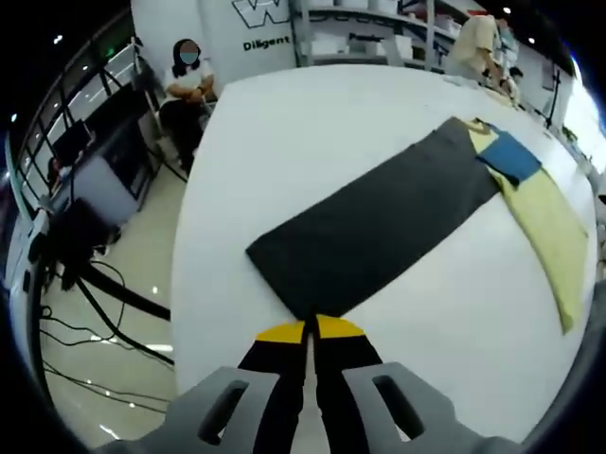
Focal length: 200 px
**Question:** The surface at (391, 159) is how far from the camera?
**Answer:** 0.220 m

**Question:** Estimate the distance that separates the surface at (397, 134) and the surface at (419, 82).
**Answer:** 0.536 m

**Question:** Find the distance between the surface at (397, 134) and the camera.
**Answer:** 0.260 m

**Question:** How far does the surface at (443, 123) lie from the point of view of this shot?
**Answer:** 0.285 m

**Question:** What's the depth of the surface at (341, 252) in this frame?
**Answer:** 0.157 m

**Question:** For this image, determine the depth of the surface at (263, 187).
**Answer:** 0.212 m

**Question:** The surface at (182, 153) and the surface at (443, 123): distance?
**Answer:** 1.587 m

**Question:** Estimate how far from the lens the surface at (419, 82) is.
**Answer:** 0.508 m

